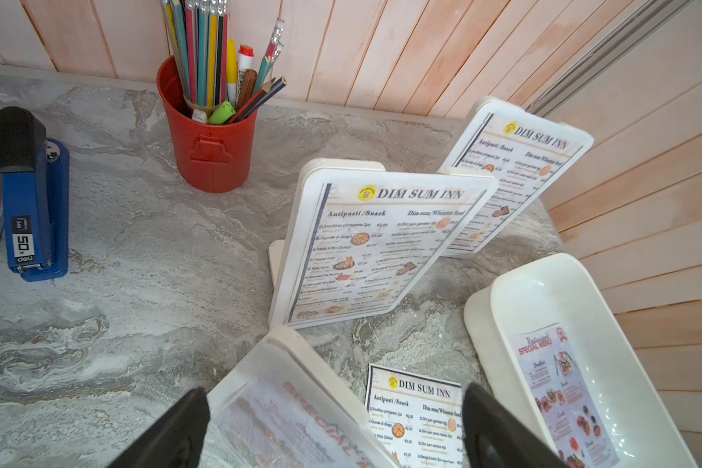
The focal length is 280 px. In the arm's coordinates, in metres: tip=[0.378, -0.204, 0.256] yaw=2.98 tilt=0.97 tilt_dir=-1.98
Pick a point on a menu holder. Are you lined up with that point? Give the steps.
Menu holder: at (309, 357)
Spot straight below the gripper: (308, 394)
Offset right in the picture ≈ -0.001 m
Offset up in the picture ≈ 0.014 m
Picture right, in the arm's axes = (cos(yaw), sin(yaw)) = (cos(2.98), sin(2.98)) = (-0.987, 0.161)
Picture up, in the arm's axes = (-sin(yaw), cos(yaw)) = (-0.161, -0.987)
Move = offset right * picture right + offset up * picture up = -0.001 * (-0.987, 0.161) + 0.014 * (-0.161, -0.987) = (-0.001, -0.014) m
Goal = tip + move = (0.378, -0.204) + (-0.001, -0.014) = (0.377, -0.218) m
Distance to move = sqrt((-0.001)^2 + (-0.014)^2) = 0.014 m
Lined up (within 0.02 m)? 0.014 < 0.02, so yes
